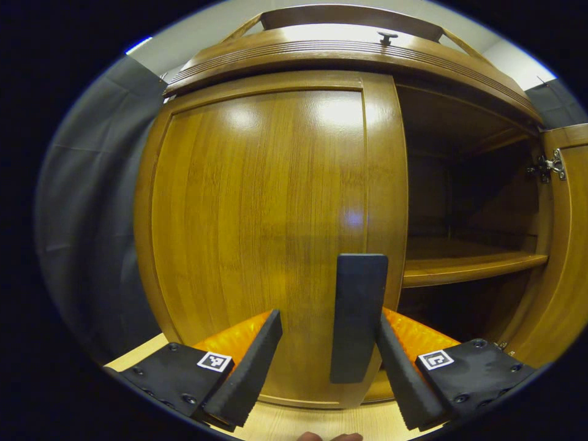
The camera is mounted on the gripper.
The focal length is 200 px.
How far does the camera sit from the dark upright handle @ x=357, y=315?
It's 4.5 inches away.
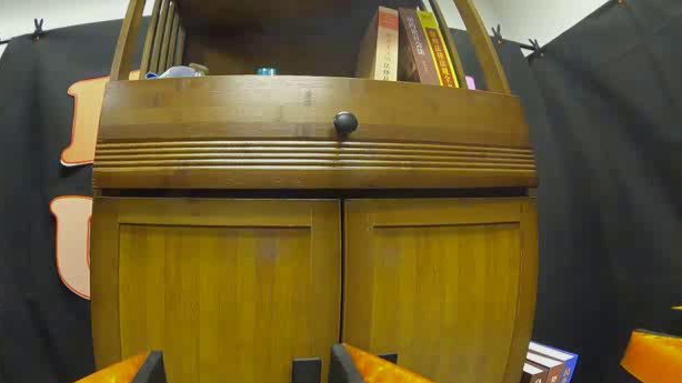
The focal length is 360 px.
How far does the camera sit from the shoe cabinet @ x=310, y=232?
It's 14.9 inches away.
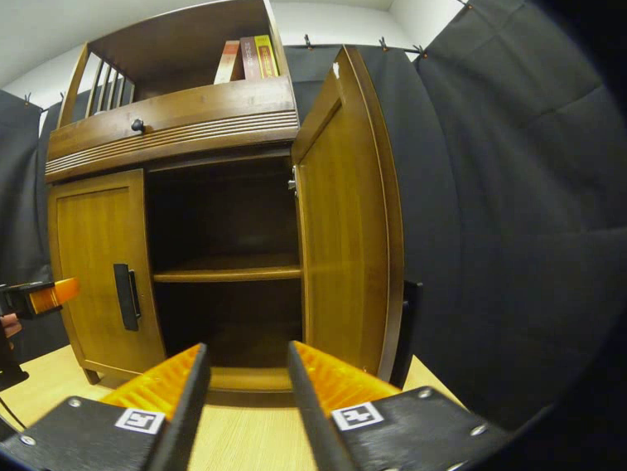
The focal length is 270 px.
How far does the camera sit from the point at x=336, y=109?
It's 7.6 inches away.
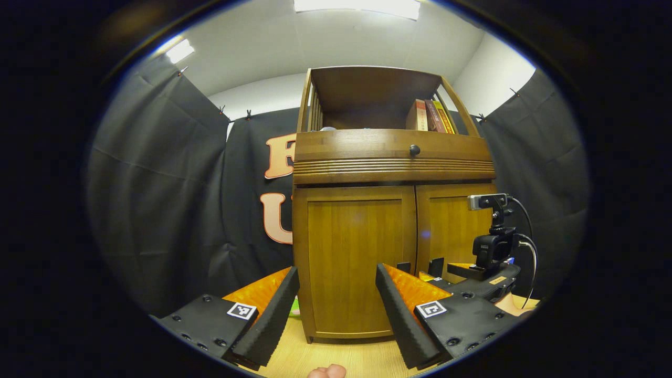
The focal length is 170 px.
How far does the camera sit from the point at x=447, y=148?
It's 13.9 inches away.
